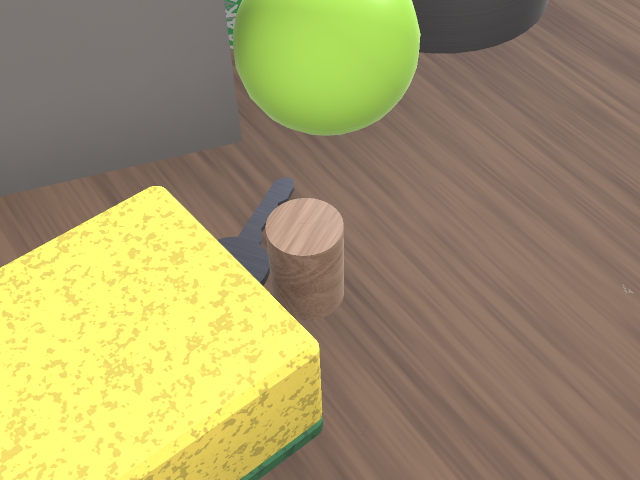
max dimension of the cylinder at (306, 257) - 4 centimeters
breadth of the cylinder at (306, 257) - 2 centimeters
viewer distance to the cylinder at (306, 257) - 23 centimeters
